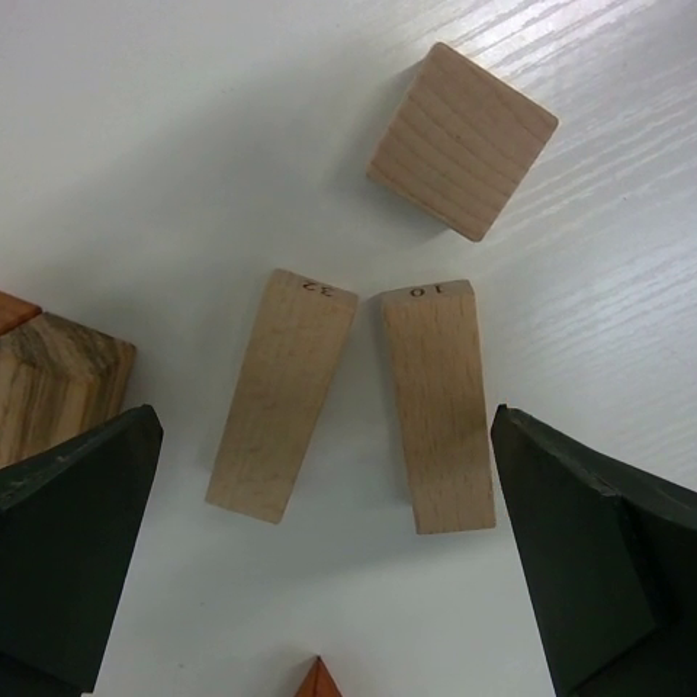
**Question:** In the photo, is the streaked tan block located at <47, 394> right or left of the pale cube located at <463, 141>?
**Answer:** left

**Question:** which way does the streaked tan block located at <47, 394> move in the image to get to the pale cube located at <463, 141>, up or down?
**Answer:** up

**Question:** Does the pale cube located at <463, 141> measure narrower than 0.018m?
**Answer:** No

